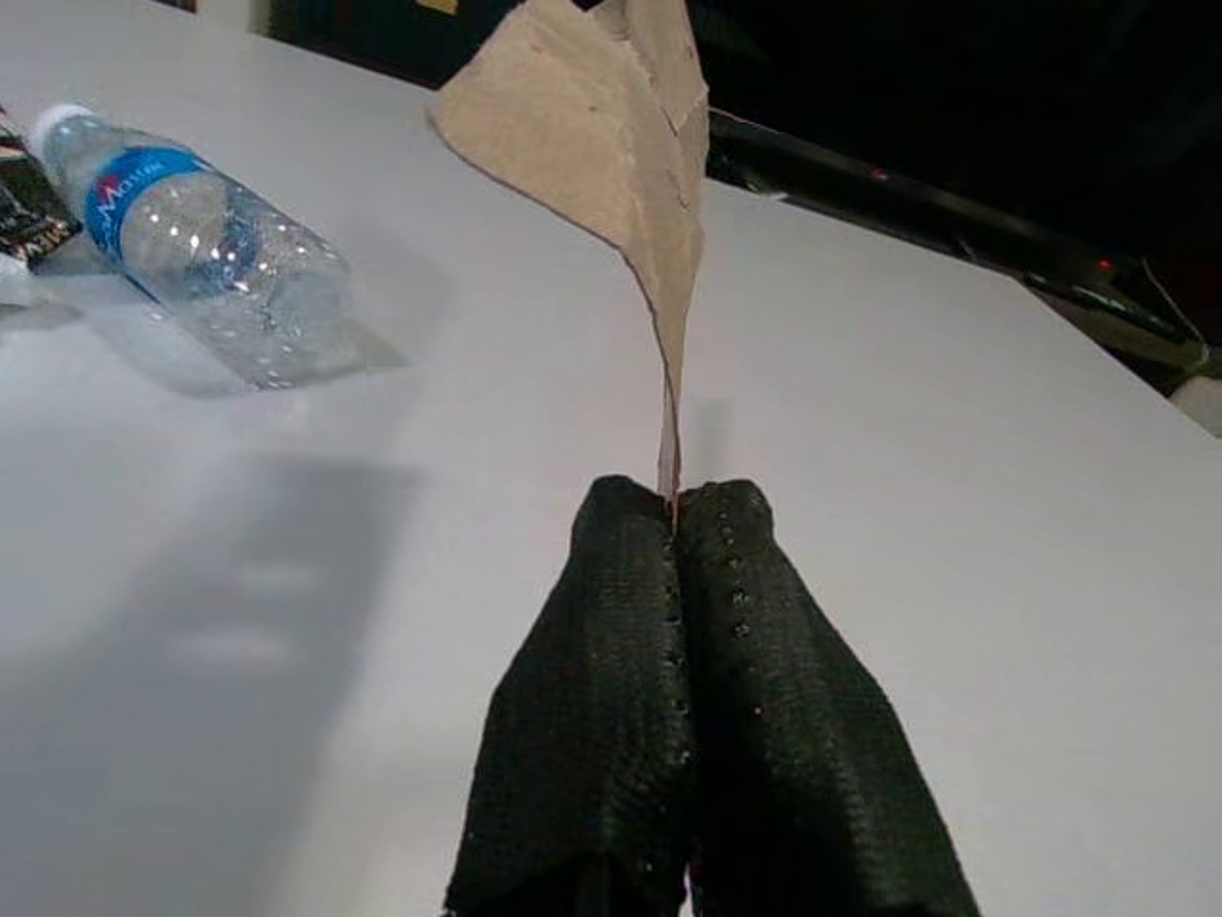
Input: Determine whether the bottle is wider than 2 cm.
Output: Yes.
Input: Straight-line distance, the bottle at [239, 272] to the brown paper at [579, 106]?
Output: Approx. 18.3 cm.
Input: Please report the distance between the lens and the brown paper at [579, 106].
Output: Approx. 11.0 cm.
